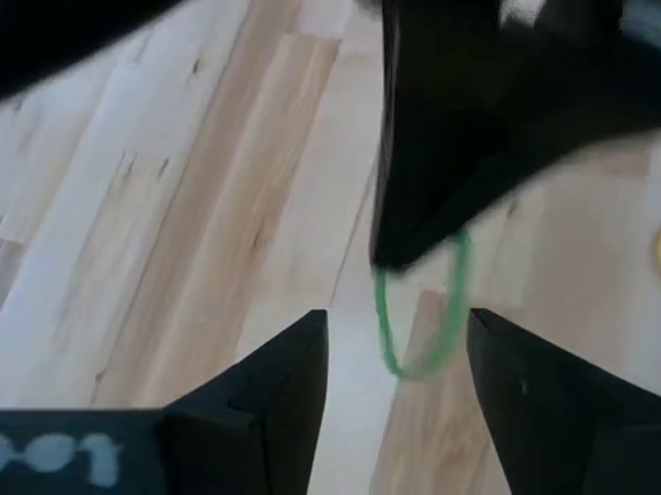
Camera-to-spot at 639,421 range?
about 2 inches
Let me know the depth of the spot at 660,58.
about 3 inches
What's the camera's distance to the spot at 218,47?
about 12 inches
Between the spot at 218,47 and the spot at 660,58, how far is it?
about 12 inches
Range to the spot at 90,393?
about 10 inches
